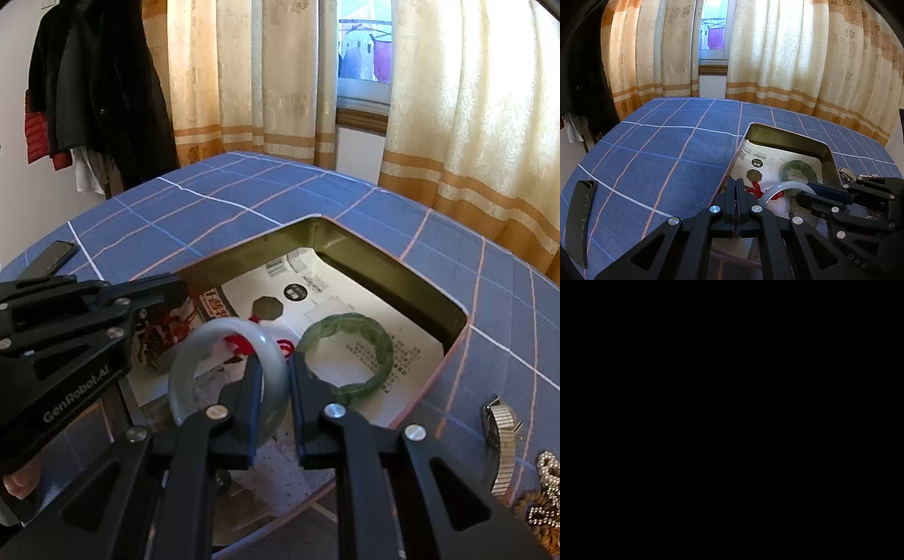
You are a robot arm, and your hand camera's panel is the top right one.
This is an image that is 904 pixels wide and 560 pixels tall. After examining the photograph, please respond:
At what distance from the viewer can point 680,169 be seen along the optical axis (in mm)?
183

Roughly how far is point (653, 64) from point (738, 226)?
0.879 m

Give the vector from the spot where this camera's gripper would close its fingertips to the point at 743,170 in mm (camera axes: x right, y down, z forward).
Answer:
(15, -3, 60)

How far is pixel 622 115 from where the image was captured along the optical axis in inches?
26.82

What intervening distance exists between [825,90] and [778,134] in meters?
0.724

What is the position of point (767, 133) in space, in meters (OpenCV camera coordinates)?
(0.061, -0.027, 0.227)

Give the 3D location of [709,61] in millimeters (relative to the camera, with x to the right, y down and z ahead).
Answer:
(-150, -557, 704)

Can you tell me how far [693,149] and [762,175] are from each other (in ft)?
0.398

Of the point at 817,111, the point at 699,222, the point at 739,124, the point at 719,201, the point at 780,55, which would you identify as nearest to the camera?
the point at 699,222

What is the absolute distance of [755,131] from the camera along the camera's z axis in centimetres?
23.4

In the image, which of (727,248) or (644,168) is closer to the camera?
(727,248)

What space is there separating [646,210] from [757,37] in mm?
801

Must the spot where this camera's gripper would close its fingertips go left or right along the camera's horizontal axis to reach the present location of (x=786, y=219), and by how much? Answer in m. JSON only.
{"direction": "right", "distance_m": 0.034}

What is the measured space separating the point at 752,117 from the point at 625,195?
32.6cm

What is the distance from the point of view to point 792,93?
2.350 ft

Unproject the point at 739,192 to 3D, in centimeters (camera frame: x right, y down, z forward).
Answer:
(0.5, 3.3, 9.7)

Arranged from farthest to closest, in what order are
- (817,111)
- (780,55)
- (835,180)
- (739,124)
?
(817,111) > (780,55) > (739,124) > (835,180)

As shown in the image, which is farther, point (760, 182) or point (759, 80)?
point (759, 80)

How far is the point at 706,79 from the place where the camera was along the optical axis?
73.5 cm

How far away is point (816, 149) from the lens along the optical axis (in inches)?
8.07

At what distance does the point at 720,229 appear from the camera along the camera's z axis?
2.59 inches

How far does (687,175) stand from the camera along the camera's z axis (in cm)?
17.6

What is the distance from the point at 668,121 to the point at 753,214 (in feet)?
0.968

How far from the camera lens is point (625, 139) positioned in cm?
22.2

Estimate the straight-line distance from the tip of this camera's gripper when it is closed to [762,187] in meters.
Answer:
0.061

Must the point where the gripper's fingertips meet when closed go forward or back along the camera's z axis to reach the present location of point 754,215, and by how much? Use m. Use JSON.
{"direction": "back", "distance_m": 0.058}
